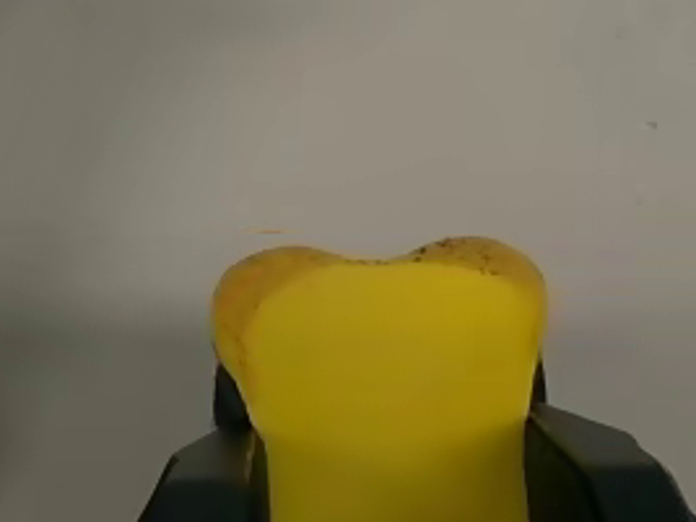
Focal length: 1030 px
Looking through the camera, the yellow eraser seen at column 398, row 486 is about 9 centimetres away.
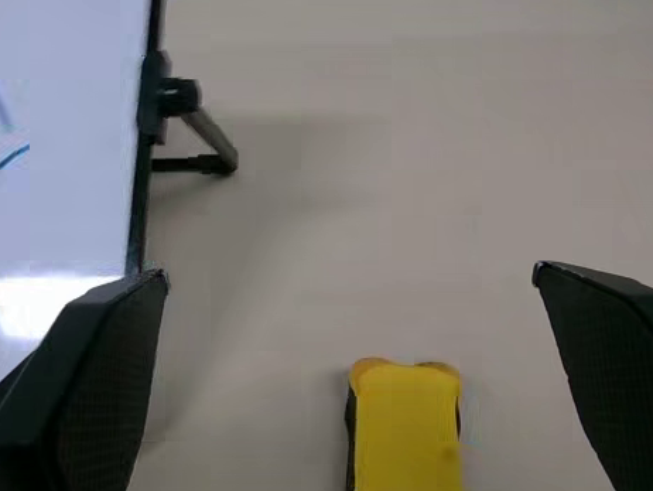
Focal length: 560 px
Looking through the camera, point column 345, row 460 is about 20 centimetres away.
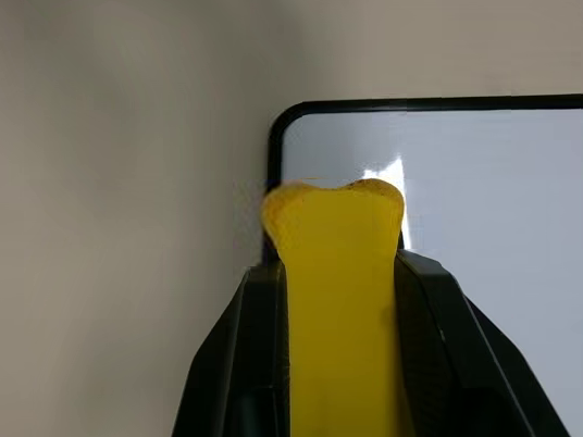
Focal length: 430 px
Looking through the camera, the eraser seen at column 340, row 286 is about 9 centimetres away.
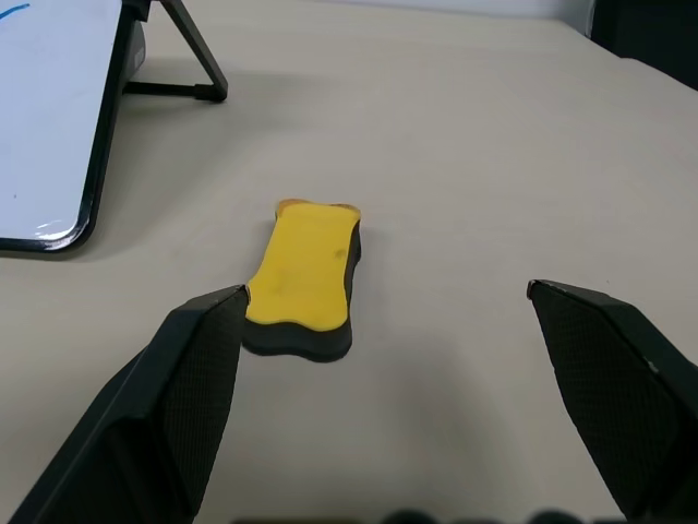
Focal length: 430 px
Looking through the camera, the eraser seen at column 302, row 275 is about 16 centimetres away.
